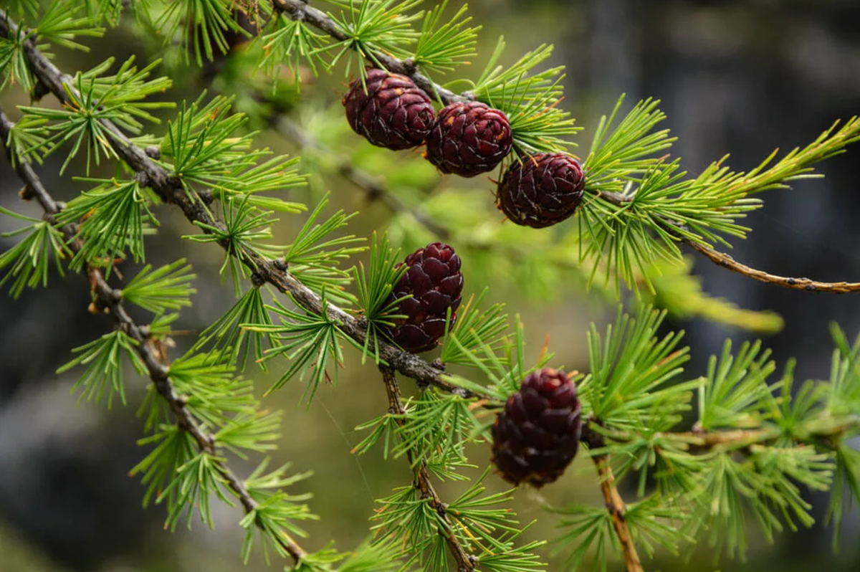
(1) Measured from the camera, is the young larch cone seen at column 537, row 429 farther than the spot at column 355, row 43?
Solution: No.
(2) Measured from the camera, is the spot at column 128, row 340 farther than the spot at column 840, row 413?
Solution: Yes.
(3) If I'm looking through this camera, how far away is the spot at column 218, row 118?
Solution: The spot at column 218, row 118 sits about 9.3 inches away.
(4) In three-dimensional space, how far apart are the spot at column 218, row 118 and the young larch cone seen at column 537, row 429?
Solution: Somewhere around 5.0 inches.
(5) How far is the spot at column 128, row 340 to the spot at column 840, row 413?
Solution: Roughly 8.2 inches.
